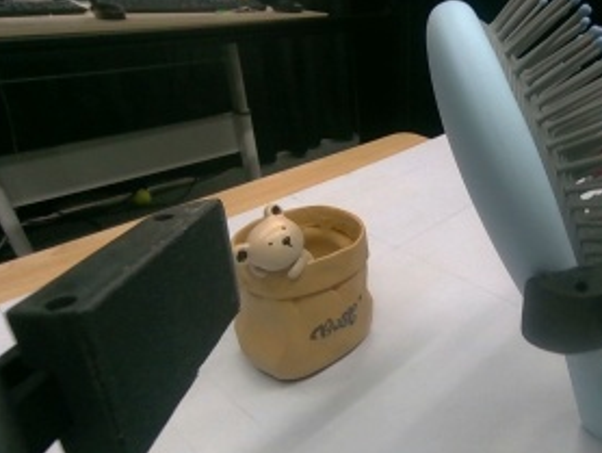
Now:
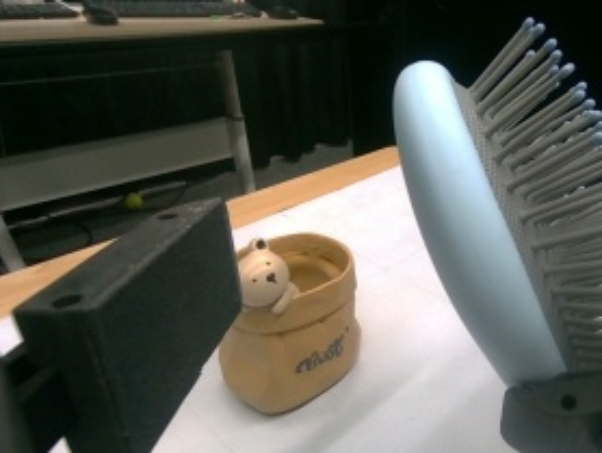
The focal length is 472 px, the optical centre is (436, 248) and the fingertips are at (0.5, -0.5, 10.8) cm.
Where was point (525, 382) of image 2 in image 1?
[543, 272]
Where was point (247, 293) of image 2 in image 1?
[264, 256]
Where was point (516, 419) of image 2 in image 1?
[535, 310]
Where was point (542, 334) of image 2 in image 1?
[560, 239]
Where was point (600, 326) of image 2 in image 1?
out of view
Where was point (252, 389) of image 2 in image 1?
[268, 355]
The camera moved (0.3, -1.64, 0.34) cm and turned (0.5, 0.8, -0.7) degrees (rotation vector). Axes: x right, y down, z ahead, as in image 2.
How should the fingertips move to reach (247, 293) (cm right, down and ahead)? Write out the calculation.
In image 1: (264, 256)
Lens distortion: small
Corrected for the turn = (264, 256) rotated by (-0.5, -0.8, 0.7) degrees = (256, 258)
Parallax in y = 258 − 293 = -35 px
Pixels from centre = 258 − 248 = 10 px
Depth = (focal length × move down − pixels from centre × move ahead) ÷ parallax = (472 × (-1.64) − 10 × 0.34) ÷ (-35) = (-774.08 − 3.4) ÷ (-35) = -777.48 ÷ (-35) = 22.2 cm
Right of the camera = (x − centre x) × depth ÷ focal length = (247 − 436) × 22.2 ÷ 472 = -8.9 cm
Down from the camera = (y − centre y) × depth ÷ focal length = (293 − 248) × 22.2 ÷ 472 = 2.1 cm
From the fingertips = (right, down, depth) − fingertips = (-8.9, 2.1, 22.2) − (0.5, -0.5, 10.8) = (-9.4, 2.6, 11.4) cm
Between the fingers? no
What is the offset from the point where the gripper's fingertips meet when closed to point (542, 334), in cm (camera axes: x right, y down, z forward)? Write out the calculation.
In image 1: (560, 239)
Lens distortion: small
Corrected for the turn = (560, 239) rotated by (-0.5, -0.8, 0.7) degrees = (553, 245)
Parallax in y = 245 − 334 = -89 px
Pixels from centre = 245 − 248 = -3 px
Depth = (focal length × move down − pixels from centre × move ahead) ÷ parallax = (472 × (-1.64) − (-3) × 0.34) ÷ (-89) = (-774.08 − (-1.02)) ÷ (-89) = -773.06 ÷ (-89) = 8.7 cm
Right of the camera = (x − centre x) × depth ÷ focal length = (542 − 436) × 8.7 ÷ 472 = 2.0 cm
Down from the camera = (y − centre y) × depth ÷ focal length = (334 − 248) × 8.7 ÷ 472 = 1.6 cm
From the fingertips = (right, down, depth) − fingertips = (2.0, 1.6, 8.7) − (0.5, -0.5, 10.8) = (1.5, 2.1, -2.1) cm
Between the fingers? maybe
